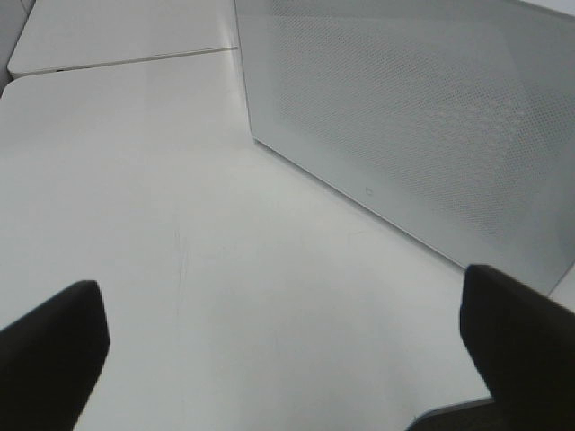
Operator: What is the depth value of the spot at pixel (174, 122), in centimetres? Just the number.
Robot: 58.1
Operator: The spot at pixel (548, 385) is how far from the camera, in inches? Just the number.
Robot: 3.4
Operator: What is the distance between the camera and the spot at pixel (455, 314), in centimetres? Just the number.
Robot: 39.0
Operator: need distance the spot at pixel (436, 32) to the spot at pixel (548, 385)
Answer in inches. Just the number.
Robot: 9.7
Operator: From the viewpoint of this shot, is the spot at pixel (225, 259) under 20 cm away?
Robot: no
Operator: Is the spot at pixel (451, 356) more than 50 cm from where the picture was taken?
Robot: no
